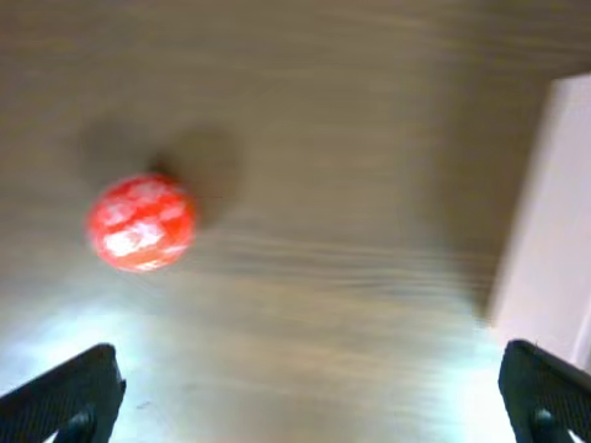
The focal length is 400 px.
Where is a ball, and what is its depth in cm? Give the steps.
Location: (139, 220)
Edges: (88, 223), (193, 223)
Size in pixels = 193 - 88 = 105 px
Actual size ≈ 6.4 cm
Distance from the camera = focal length * actual size / size in pixels = 400 * 6.4 / 105 = 24.4 cm
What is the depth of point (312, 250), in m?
0.303
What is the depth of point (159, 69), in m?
0.283
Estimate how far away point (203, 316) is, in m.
0.322
